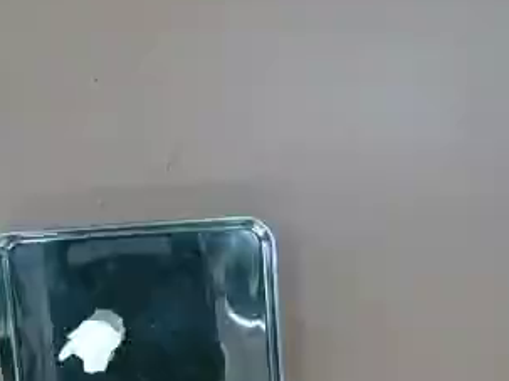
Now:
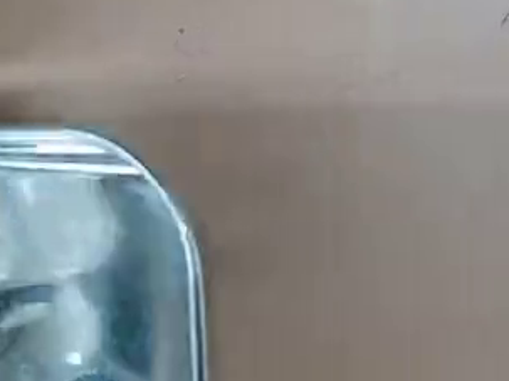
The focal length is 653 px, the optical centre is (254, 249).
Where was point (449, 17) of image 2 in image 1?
[131, 167]
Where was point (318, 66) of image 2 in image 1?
[50, 200]
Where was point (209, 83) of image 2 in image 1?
out of view
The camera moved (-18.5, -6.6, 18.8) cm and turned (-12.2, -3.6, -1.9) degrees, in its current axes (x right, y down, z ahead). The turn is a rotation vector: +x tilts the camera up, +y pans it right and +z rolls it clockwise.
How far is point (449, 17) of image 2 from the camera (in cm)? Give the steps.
Match in image 1: (131, 167)
Lens distortion: small
Corrected for the turn = (131, 167) rotated by (12.2, 3.6, 1.9) degrees = (173, 18)
Shift in x = 173 - 449 = -276 px
Pixels from centre = 173 - 254 = -81 px
Depth = (focal length · move right - pixels from centre · move ahead) / shift = (653 · (-18.5) - (-81) · 18.8) / (-276) = (-12080.5 - (-1522.8)) / (-276) = -10557.7 / (-276) = 38.3 cm
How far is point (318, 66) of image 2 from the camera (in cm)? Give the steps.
Match in image 1: (50, 200)
Lens distortion: small
Corrected for the turn = (50, 200) rotated by (12.2, 3.6, 1.9) degrees = (91, 52)
Shift in x = 91 - 318 = -227 px
Pixels from centre = 91 - 254 = -163 px
Depth = (focal length · move right - pixels from centre · move ahead) / shift = (653 · (-18.5) - (-163) · 18.8) / (-227) = (-12080.5 - (-3064.4)) / (-227) = -9016.1 / (-227) = 39.7 cm
